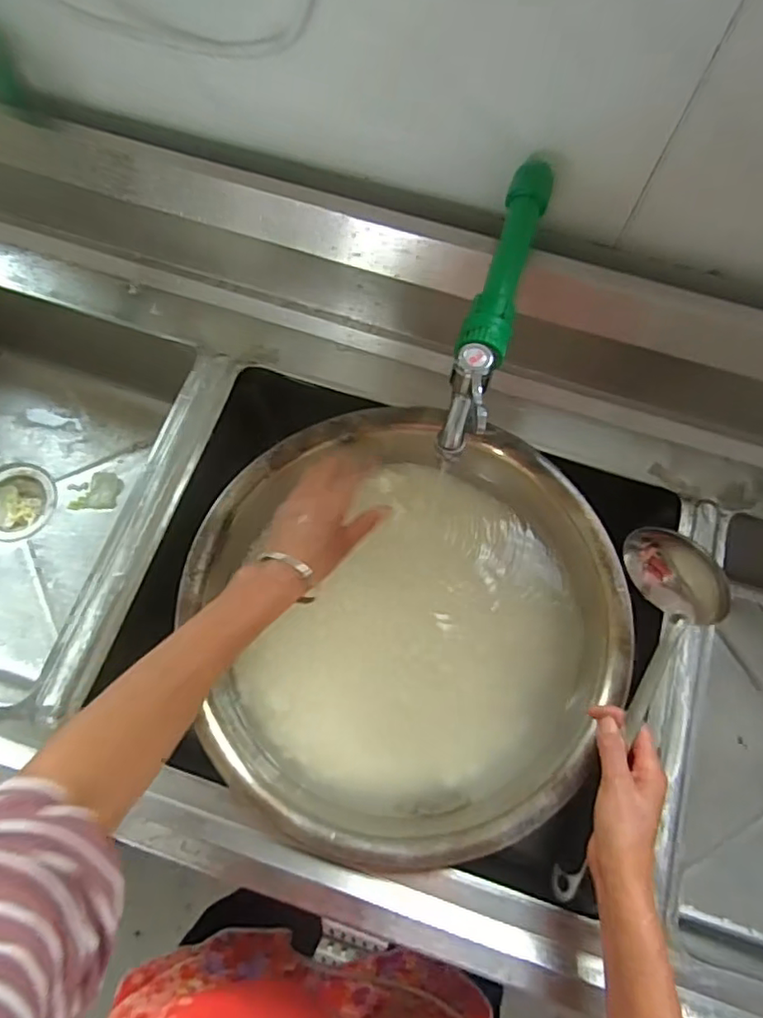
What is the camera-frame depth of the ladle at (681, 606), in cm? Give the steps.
Edges: (653, 527), (571, 902)
True size across the line of sight ≈ 32.1 cm
Apparent size = √((653 - 571)² + (902 - 527)²) = 384 px
Focal length ≈ 590 px
Distance = focal length · true size / apparent size = 590 · 32.1 / 384 = 49.3 cm
